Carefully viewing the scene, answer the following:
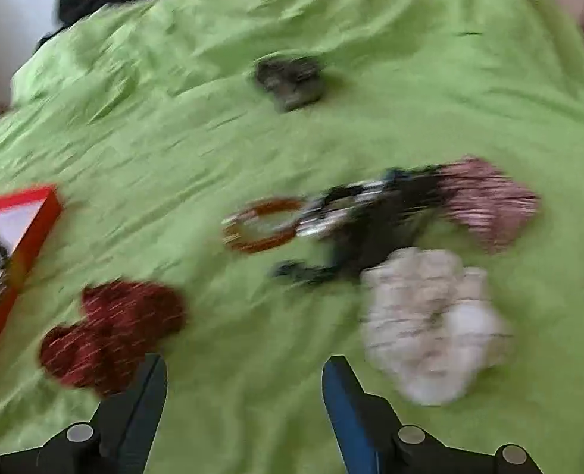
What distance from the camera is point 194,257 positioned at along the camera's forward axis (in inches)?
10.54

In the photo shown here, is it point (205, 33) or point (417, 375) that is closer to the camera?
point (417, 375)

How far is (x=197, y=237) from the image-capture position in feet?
0.93

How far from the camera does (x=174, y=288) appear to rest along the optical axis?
9.79 inches

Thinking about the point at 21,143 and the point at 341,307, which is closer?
the point at 341,307

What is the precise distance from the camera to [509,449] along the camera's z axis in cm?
6.5

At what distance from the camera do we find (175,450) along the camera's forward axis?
0.517 ft

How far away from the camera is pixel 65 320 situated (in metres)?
0.23

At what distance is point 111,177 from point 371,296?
33.1 centimetres

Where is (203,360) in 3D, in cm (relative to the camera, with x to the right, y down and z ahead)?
(-5.2, 7.3, 20.3)

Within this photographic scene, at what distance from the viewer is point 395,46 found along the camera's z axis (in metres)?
0.48

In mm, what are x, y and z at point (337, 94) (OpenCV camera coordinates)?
(64, -191, 466)

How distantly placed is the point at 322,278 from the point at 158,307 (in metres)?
0.11

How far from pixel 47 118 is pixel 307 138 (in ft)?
1.54

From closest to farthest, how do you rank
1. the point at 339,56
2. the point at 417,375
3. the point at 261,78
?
the point at 417,375
the point at 261,78
the point at 339,56

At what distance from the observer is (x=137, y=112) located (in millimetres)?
534

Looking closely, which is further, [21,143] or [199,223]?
[21,143]

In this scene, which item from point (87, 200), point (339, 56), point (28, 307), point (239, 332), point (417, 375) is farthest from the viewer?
point (339, 56)

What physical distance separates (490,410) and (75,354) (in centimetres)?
23.1

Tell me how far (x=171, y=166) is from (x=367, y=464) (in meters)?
0.36

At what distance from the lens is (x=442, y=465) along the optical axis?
62mm

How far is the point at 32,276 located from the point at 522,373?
392mm

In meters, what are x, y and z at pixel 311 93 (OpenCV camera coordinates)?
(0.028, -0.185, 0.446)
